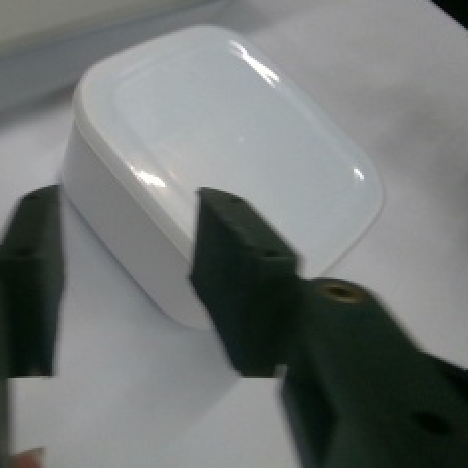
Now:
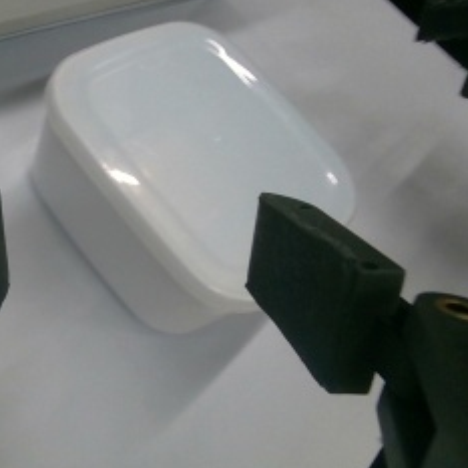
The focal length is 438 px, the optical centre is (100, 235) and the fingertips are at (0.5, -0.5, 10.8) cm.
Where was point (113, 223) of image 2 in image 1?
[141, 223]
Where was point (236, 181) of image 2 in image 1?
[259, 179]
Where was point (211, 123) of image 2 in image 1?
[235, 123]
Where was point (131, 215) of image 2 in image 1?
[158, 215]
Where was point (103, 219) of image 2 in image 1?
[131, 219]
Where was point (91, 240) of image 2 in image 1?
[120, 239]
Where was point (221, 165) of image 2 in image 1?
[245, 164]
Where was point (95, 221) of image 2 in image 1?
[123, 222]
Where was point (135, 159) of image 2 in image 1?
[161, 160]
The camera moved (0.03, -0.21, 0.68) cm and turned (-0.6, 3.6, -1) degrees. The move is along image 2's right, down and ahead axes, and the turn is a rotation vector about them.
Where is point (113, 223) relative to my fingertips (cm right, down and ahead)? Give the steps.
Same point in image 1: (141, 223)
Lens distortion: small
With the camera's turn undone = (141, 223) rotated by (0.6, -3.6, 1) degrees = (114, 219)
Shift in y = 219 - 223 = -4 px, too small to triangulate
Depth ≈ 17.5 cm
Right of the camera = (x - centre x) × depth / focal length = (113 - 100) × 17.5 / 438 = 0.5 cm
Down from the camera = (y - centre y) × depth / focal length = (223 - 235) × 17.5 / 438 = -0.5 cm
From the fingertips = (right, down, depth) - fingertips = (0.5, -0.5, 17.5) - (0.5, -0.5, 10.8) = (0.0, 0.0, 6.7) cm
Between the fingers? no
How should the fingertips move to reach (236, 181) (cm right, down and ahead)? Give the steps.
Same point in image 1: (259, 179)
Lens distortion: small
With the camera's turn undone = (259, 179) rotated by (0.6, -3.6, 1) degrees = (230, 178)
Shift in x = 230 - 236 = -6 px, too small to triangulate
Depth ≈ 17.6 cm
Right of the camera = (x - centre x) × depth / focal length = (236 - 100) × 17.6 / 438 = 5.5 cm
Down from the camera = (y - centre y) × depth / focal length = (181 - 235) × 17.6 / 438 = -2.2 cm
From the fingertips = (right, down, depth) - fingertips = (5.5, -2.2, 17.6) - (0.5, -0.5, 10.8) = (5.0, -1.7, 6.8) cm
Between the fingers? no
